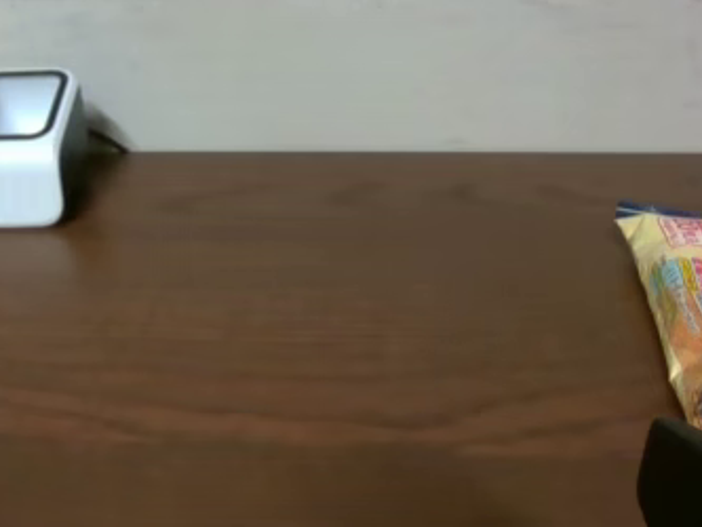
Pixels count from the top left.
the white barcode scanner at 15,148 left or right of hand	left
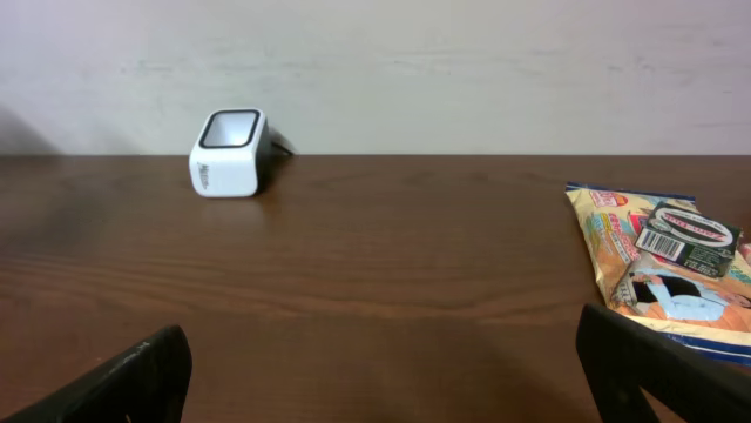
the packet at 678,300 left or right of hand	right
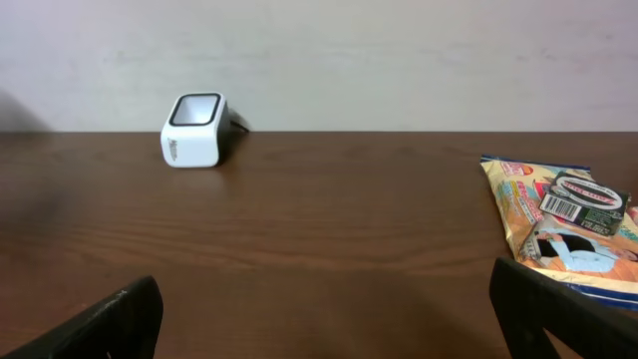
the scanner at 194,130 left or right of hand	left
